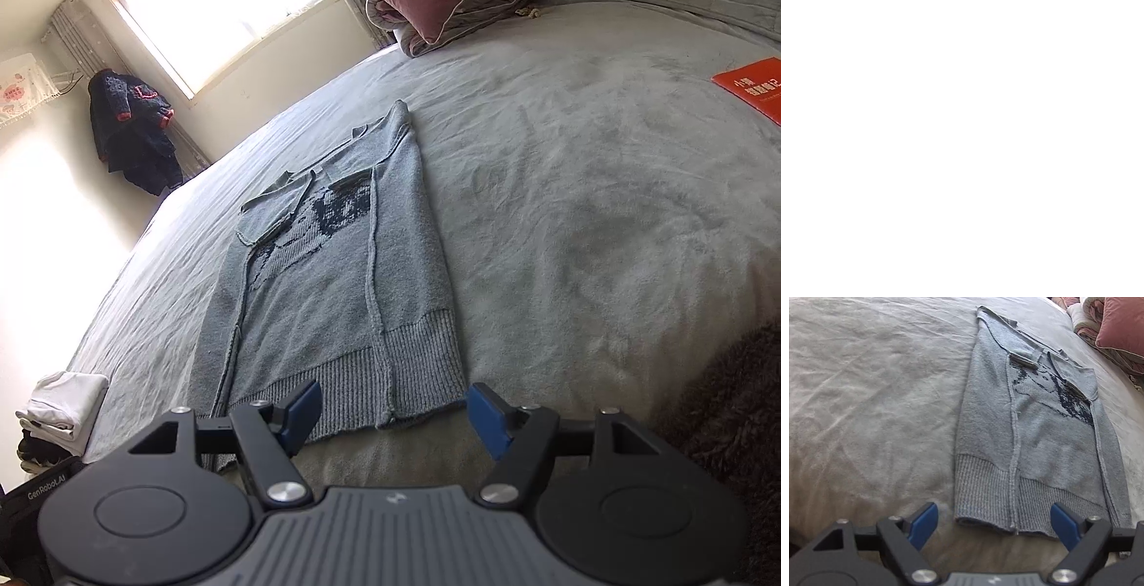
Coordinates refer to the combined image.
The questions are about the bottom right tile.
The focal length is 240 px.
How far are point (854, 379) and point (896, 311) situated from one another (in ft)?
0.682

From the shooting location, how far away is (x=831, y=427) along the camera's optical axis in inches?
7.20

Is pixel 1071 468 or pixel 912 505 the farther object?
pixel 1071 468

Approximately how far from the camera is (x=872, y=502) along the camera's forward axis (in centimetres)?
16.6

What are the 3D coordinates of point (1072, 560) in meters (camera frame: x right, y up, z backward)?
(0.033, -0.038, -0.064)

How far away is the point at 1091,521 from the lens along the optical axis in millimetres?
90

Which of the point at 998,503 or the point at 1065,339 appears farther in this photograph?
the point at 1065,339

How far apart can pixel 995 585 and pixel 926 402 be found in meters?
0.220

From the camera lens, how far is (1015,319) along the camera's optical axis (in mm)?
634

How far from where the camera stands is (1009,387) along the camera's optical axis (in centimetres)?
33.4

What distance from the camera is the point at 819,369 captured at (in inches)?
8.44

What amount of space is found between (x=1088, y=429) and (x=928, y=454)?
292mm

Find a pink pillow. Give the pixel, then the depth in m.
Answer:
(1137, 316), 0.716 m

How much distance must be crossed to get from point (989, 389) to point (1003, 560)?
208mm

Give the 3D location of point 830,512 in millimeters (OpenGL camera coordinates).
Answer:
(-102, -50, -151)

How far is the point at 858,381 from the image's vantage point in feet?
0.754

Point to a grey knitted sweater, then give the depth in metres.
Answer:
[1038,429], 0.309 metres

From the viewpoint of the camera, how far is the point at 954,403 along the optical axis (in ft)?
0.888

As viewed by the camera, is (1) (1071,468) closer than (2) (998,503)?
No
